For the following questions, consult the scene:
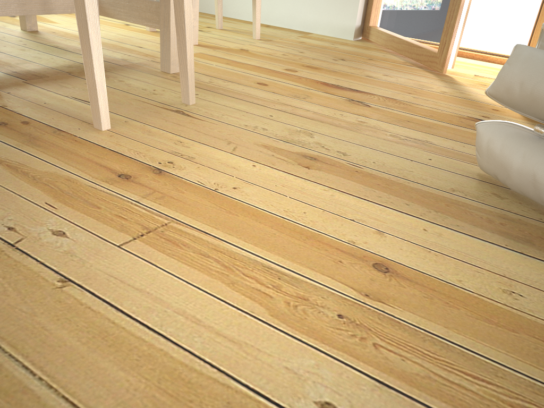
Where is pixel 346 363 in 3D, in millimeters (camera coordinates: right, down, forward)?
(88, 205, 556)

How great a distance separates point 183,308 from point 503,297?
467mm

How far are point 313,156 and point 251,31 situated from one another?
187cm

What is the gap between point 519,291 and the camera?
717mm

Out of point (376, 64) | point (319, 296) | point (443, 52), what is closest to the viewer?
point (319, 296)

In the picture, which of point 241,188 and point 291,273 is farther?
point 241,188

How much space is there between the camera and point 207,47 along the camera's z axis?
2.21 metres

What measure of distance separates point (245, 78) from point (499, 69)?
4.80ft

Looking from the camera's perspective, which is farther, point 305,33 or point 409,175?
point 305,33

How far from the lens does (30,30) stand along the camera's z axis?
7.05 feet

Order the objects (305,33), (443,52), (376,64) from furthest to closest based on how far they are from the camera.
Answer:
(305,33) → (376,64) → (443,52)

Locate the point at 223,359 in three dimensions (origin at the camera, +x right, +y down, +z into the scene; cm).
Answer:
(-6, 20, 54)

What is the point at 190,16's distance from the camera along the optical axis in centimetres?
131

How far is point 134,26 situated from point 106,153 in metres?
1.76

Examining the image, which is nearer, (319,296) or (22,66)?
(319,296)

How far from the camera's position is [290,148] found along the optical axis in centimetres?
116

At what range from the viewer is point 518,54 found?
97cm

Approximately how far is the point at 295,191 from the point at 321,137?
34cm

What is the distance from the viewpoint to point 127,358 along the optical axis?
0.53 m

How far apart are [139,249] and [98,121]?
536 millimetres

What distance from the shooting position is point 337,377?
0.54 meters

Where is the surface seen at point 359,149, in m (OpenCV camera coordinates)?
(0.22, -0.10, 1.20)

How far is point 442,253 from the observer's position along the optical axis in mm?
793
